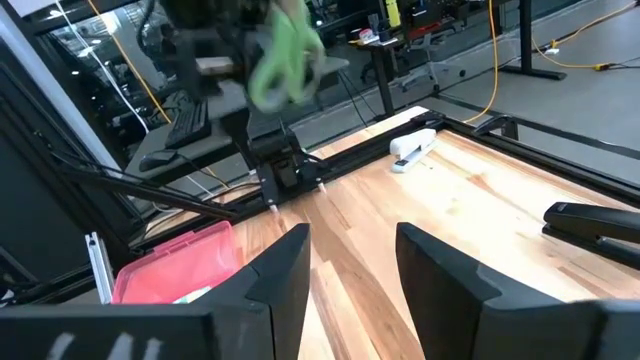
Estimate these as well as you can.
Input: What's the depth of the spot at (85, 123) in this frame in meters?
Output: around 3.01m
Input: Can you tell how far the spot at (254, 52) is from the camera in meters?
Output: around 0.32m
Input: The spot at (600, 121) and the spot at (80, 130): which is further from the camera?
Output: the spot at (80, 130)
